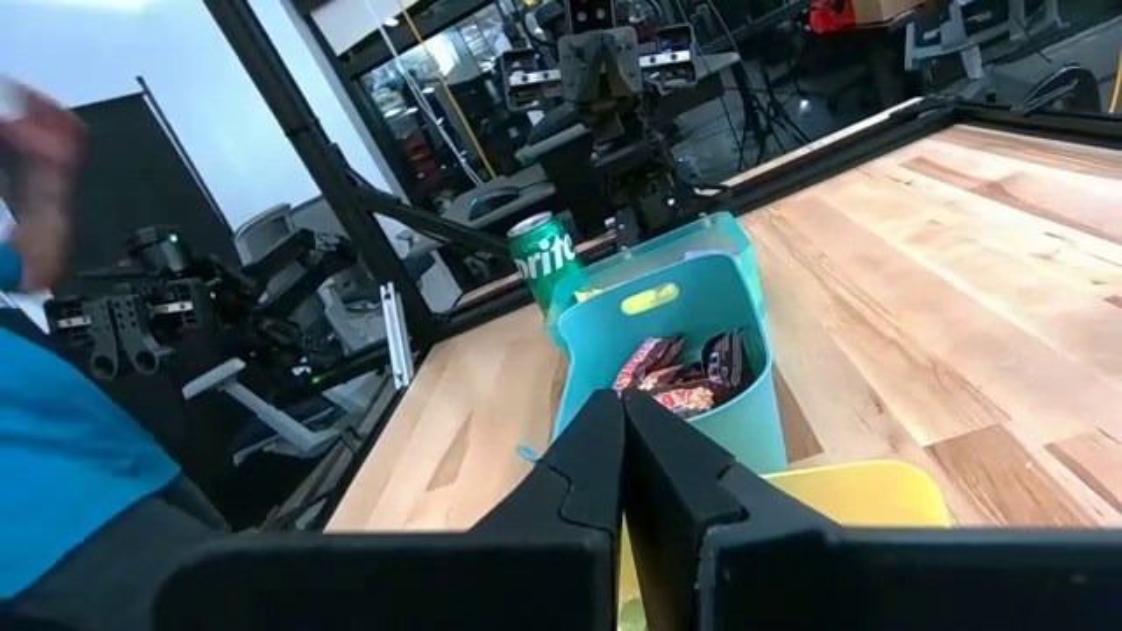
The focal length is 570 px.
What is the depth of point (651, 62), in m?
0.54
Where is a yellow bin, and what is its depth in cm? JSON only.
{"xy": [882, 493], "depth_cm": 21.4}
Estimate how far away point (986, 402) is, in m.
0.30
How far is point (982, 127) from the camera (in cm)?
62.5
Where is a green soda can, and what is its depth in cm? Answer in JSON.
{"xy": [544, 253], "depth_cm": 60.0}
